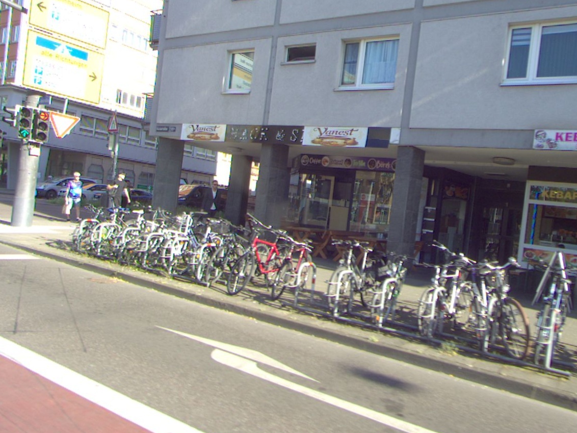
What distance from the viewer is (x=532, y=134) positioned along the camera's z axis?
399 inches

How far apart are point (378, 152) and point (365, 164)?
1.39 meters

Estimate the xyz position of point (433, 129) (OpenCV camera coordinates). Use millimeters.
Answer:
(3396, -1958, 11501)

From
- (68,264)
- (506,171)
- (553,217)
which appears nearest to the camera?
(68,264)

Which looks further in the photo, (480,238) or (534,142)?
(480,238)

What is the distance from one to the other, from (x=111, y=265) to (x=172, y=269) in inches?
53.4

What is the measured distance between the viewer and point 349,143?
42.3ft

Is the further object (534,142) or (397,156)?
(397,156)

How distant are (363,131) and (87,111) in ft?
134

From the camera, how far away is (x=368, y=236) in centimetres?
1544

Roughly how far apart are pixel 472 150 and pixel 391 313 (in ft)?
19.7

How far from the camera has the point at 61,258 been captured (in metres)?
10.2

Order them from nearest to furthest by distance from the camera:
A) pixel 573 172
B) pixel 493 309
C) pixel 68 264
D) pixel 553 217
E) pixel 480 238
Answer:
pixel 493 309 → pixel 68 264 → pixel 573 172 → pixel 553 217 → pixel 480 238

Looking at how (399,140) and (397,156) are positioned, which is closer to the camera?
(399,140)

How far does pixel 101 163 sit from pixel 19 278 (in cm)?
4399

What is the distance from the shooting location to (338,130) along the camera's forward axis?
1310cm

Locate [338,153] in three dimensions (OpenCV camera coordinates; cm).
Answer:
(159, -189, 1557)

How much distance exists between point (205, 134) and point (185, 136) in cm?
92

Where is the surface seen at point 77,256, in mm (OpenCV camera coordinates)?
(-4107, 761, 10388)

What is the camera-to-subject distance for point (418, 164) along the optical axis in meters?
12.2

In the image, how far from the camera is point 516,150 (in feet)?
34.4

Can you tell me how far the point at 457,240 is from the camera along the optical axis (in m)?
15.8

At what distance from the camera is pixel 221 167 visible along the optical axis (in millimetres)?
61551
